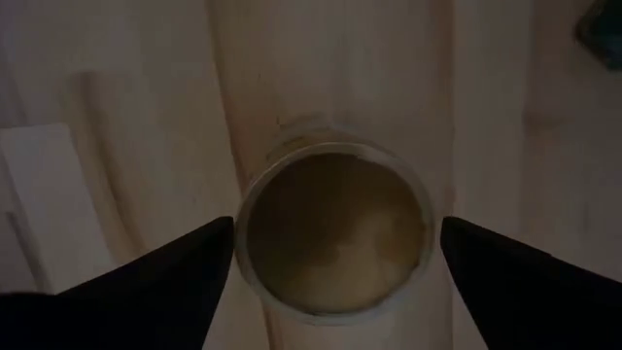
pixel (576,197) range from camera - 22 centimeters
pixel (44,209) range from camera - 20 centimeters
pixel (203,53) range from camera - 18 centimeters
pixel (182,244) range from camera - 8 centimeters
